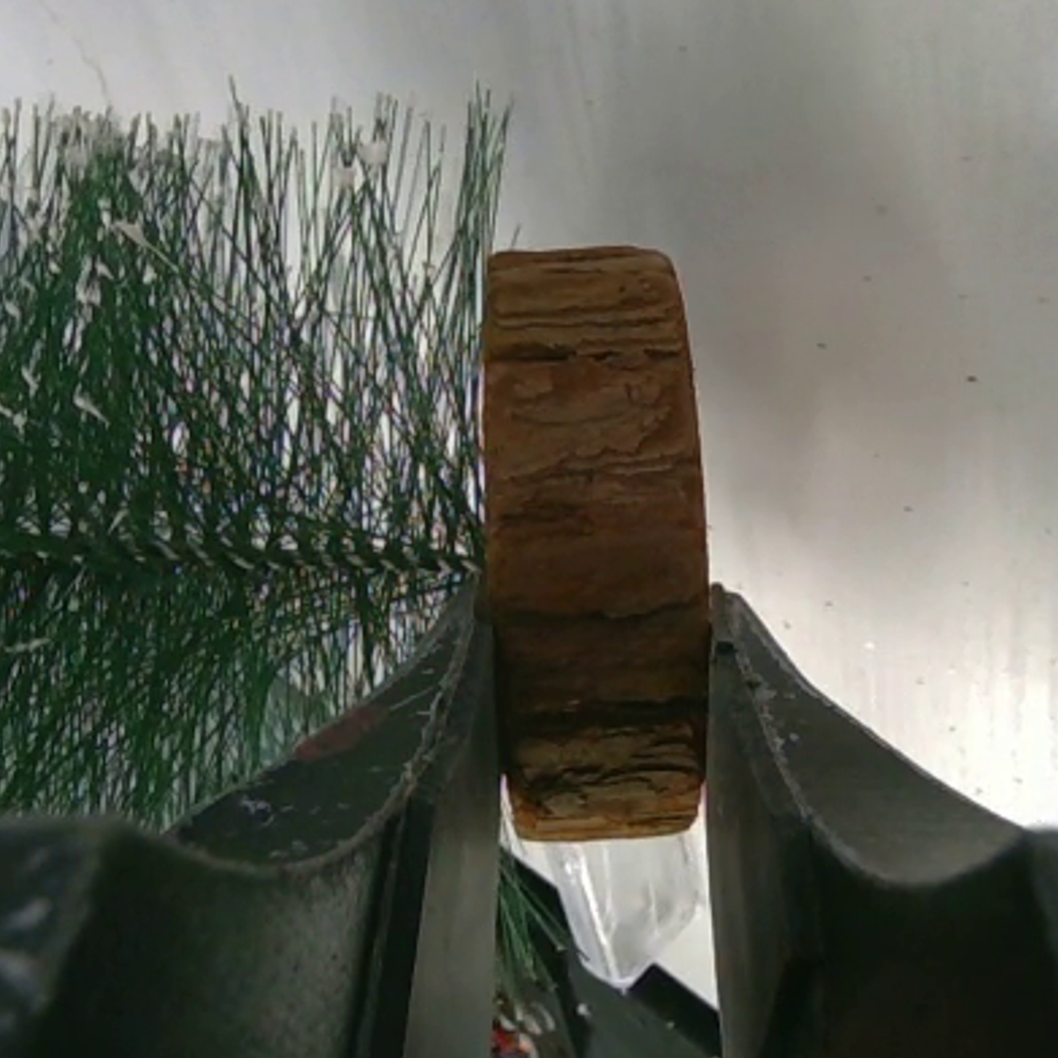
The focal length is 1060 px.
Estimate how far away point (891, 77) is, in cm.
14.3
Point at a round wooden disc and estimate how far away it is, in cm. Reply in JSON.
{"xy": [599, 558], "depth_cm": 12.3}
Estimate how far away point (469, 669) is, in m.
0.110
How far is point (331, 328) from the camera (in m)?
0.167
